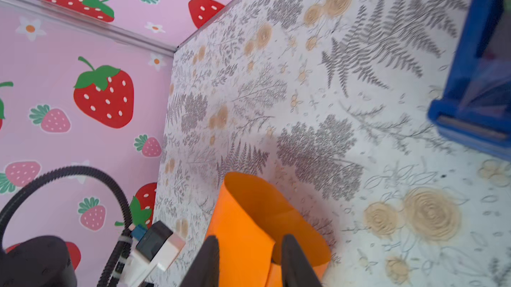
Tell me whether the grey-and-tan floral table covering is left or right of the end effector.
right
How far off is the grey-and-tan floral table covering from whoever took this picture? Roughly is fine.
around 32 centimetres
